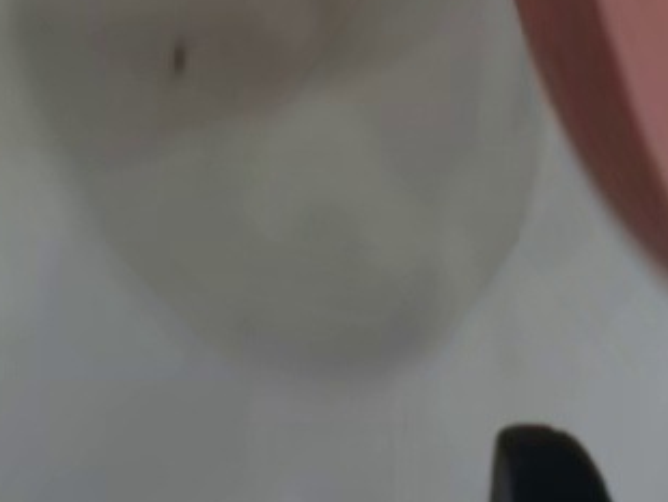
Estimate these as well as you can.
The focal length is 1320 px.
(1) is the surface at column 324, row 311 behind the surface at column 1, row 85 depth-wise
a. No
b. Yes
Solution: b. Yes
(2) Report the point-to-point distance between the surface at column 63, row 285 and the surface at column 317, row 328.
a. 5.0 cm
b. 7.2 cm
c. 10.4 cm
d. 3.4 cm
Solution: a. 5.0 cm
(3) What's the z-distance of the surface at column 343, row 457 from the camera?
a. 23.9 cm
b. 34.6 cm
Solution: a. 23.9 cm
